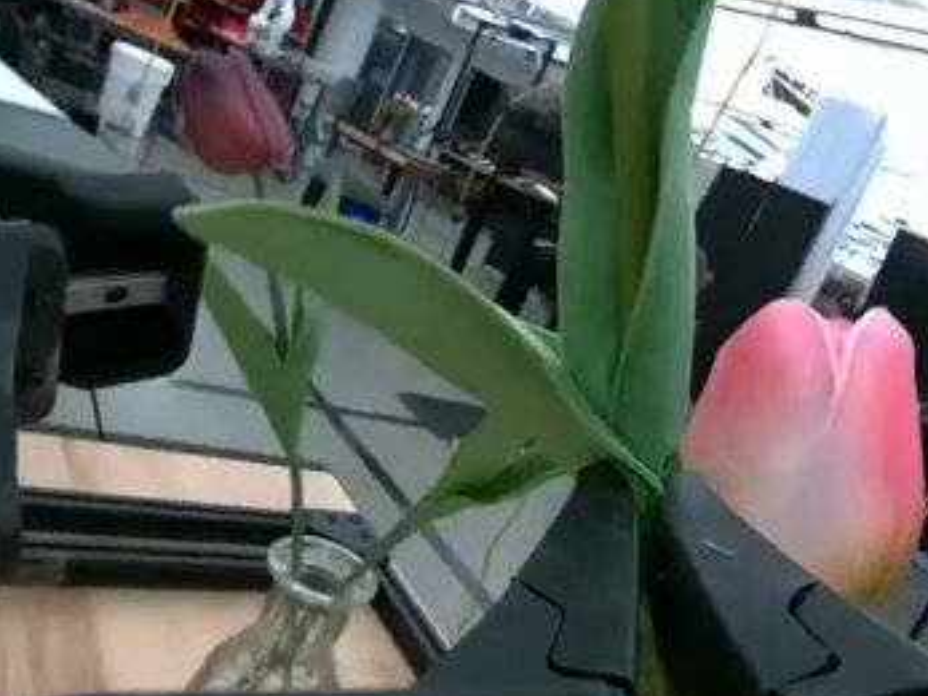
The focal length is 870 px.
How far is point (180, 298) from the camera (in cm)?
25.6
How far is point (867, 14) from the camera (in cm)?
480.1
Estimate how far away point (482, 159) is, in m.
5.141
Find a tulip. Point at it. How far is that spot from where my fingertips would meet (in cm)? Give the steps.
Where the fingertips would meet: pixel (642, 511), depth ≈ 10.9 cm
Tulip: pixel (228, 105), depth ≈ 30.9 cm
Forward = object depth - fingertip depth = 30.9 - 10.9 = 20.0 cm
Right of the fingertips ≈ -12.9 cm
Down from the fingertips ≈ -11.1 cm
Distance = sqrt(forward^2 + right^2 + down^2) = sqrt(20.0^2 + (-12.9)^2 + (-11.1)^2) = 26.3 cm
